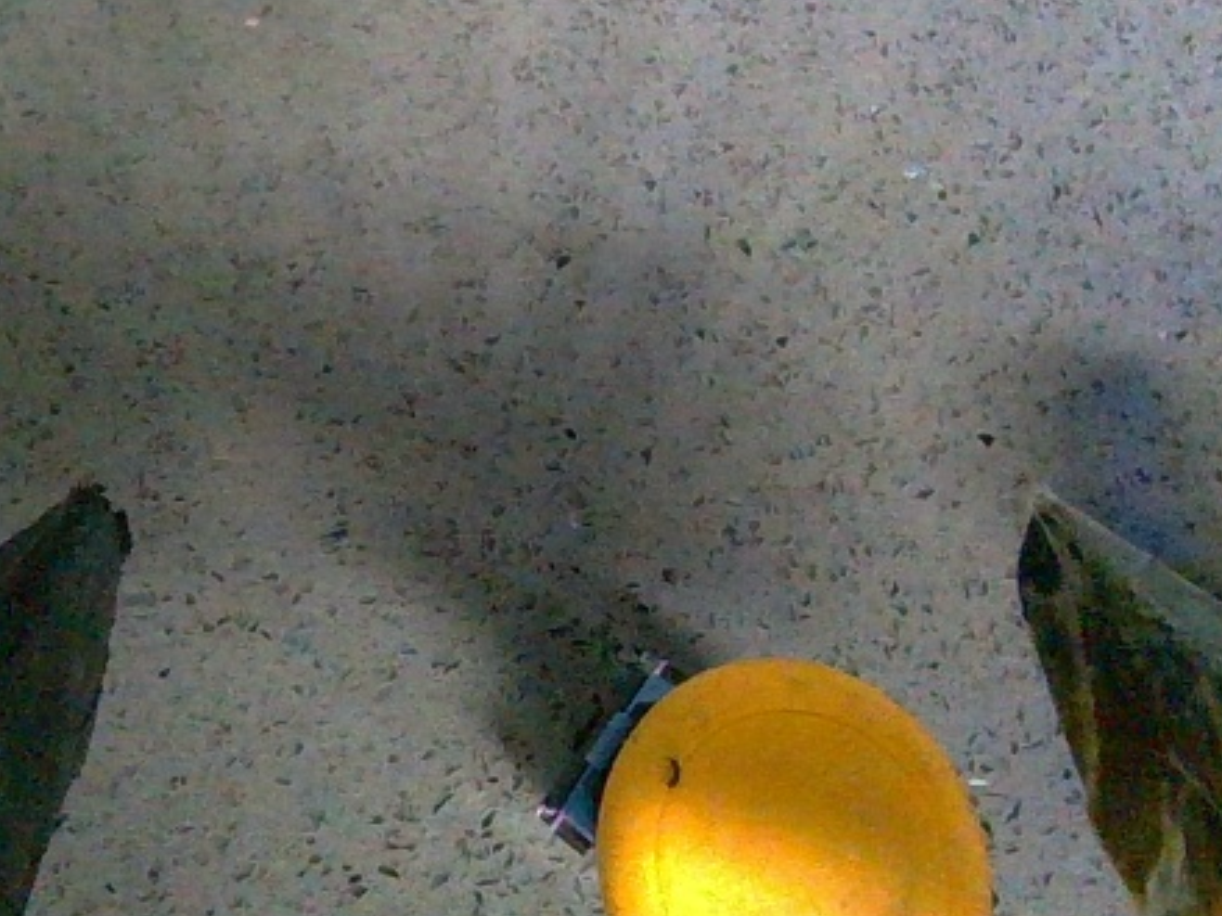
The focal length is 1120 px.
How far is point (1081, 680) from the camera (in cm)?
9.1
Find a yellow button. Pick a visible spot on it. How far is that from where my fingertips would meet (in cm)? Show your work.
Where the fingertips would meet: at (555, 531), depth ≈ 10.2 cm
Yellow button: at (794, 808), depth ≈ 10.7 cm
Forward = object depth − fingertip depth = 10.7 − 10.2 = 0.5 cm
Right of the fingertips ≈ 2.4 cm
Down from the fingertips ≈ 2.8 cm
Distance = √(forward² + right² + down²) = √(0.5² + 2.4² + 2.8²) = 3.7 cm
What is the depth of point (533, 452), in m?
0.204
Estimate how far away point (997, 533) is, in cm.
19.5
